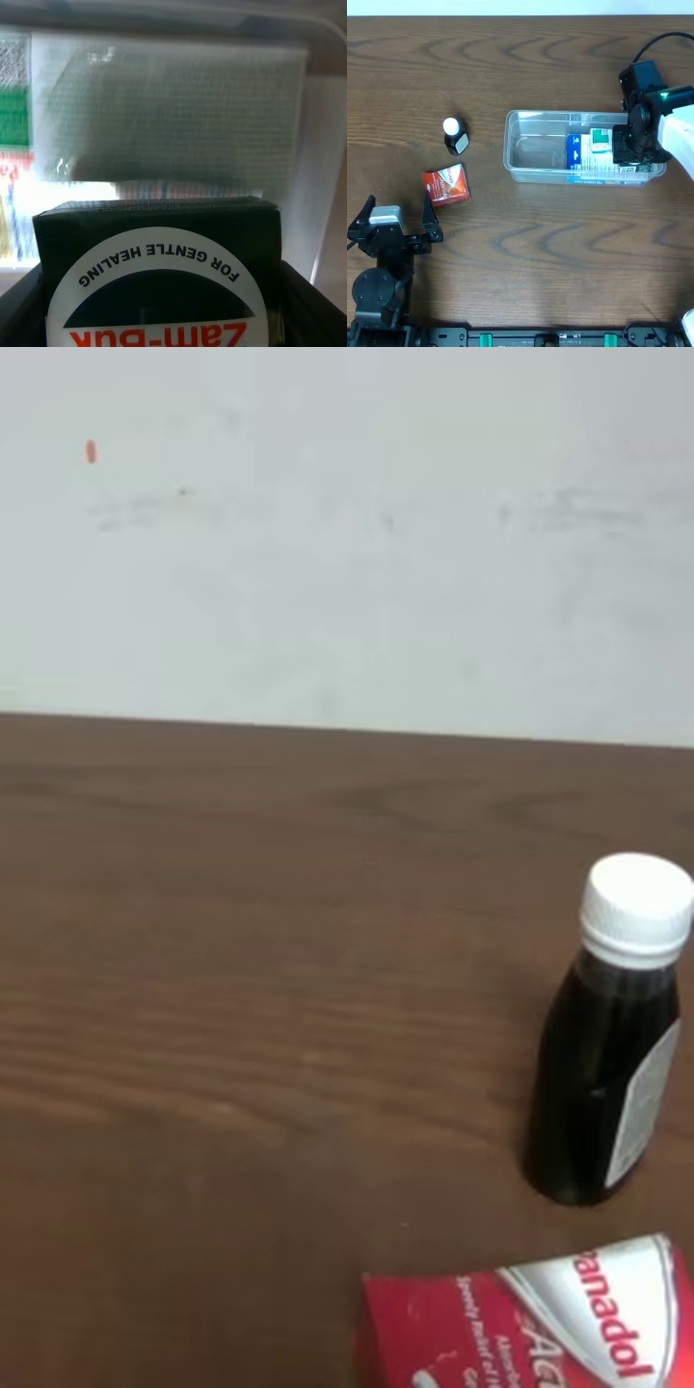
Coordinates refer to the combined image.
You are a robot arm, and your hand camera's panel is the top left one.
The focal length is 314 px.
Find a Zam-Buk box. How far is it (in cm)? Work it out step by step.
Pixel: (162, 260)
Edges: (42, 276), (279, 272)
Apparent size = sqrt((279 - 42)^2 + (276 - 272)^2) = 237 px
Physical size ≈ 5.6 cm
Distance from the camera = focal length * physical size / apparent size = 314 * 5.6 / 237 = 7.4 cm
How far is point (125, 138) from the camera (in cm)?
15.8
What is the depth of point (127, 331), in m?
0.071
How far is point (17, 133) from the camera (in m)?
0.155
